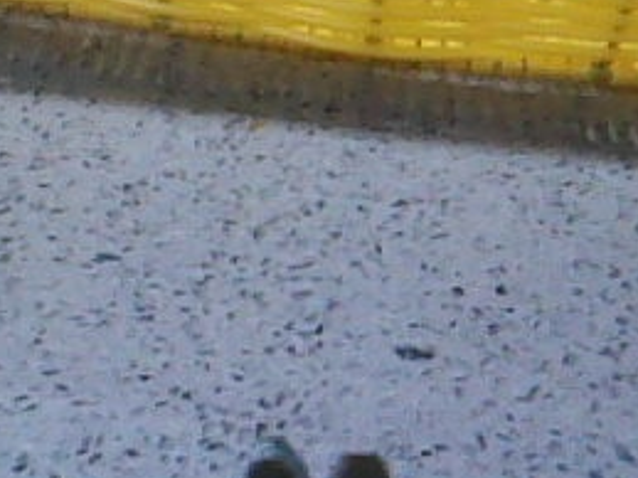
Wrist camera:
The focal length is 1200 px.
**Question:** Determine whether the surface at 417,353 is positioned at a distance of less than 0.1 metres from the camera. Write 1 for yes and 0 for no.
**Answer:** 0

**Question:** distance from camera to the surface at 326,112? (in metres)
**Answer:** approximately 0.251 metres

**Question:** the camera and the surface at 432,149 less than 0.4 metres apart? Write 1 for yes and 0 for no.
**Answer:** 1

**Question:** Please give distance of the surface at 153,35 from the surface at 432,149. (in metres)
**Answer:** approximately 0.070 metres

